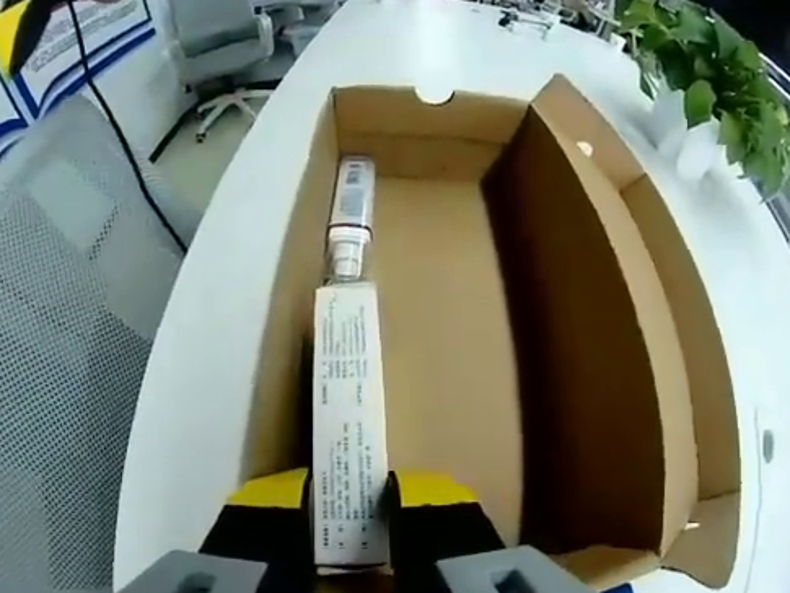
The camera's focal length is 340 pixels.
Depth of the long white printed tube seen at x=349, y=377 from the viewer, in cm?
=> 13.3cm, roughly.
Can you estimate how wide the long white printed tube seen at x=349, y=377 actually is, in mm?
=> 27mm wide.
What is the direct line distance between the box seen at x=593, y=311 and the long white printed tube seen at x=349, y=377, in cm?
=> Looks like 12.8cm.
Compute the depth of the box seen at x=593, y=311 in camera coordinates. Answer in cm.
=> About 14.3cm from the camera.
